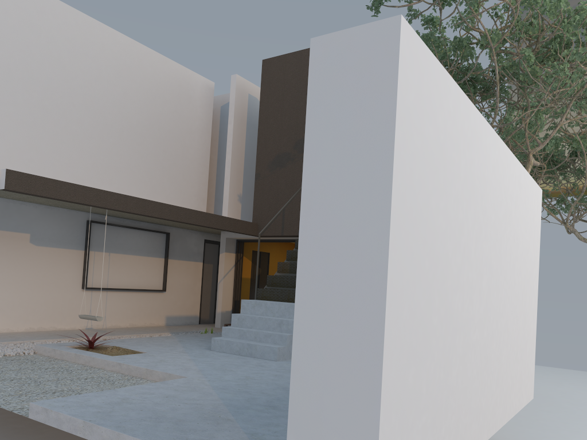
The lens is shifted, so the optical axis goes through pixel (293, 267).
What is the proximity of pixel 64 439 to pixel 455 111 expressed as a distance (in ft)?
16.0

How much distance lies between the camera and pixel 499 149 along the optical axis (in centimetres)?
396

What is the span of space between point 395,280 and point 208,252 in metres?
10.2

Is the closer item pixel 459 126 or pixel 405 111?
pixel 405 111

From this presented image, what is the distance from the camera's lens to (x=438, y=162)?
9.10 feet

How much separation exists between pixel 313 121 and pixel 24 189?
5.37m

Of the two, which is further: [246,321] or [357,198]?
[246,321]

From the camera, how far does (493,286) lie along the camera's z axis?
3934 millimetres

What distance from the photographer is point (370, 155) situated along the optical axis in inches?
91.8

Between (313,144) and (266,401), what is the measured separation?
2492 mm

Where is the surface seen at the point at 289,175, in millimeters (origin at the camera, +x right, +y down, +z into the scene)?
(-86, -1855, 10176)

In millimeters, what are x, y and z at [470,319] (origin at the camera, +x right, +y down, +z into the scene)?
(1196, 352, 3412)

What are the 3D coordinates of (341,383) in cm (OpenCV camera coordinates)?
(22, 54, 234)

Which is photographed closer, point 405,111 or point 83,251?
point 405,111

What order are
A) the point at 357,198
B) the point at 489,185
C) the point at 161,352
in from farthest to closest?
the point at 161,352, the point at 489,185, the point at 357,198

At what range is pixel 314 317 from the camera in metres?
2.45

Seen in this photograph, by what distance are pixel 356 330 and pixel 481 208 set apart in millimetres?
1770

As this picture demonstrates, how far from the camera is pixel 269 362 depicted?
6373mm

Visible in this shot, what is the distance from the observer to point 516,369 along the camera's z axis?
4.82m

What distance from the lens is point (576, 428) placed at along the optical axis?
7004mm

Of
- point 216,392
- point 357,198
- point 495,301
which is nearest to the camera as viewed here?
point 357,198

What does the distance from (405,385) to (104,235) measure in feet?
27.8

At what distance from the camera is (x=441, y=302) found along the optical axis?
9.47ft
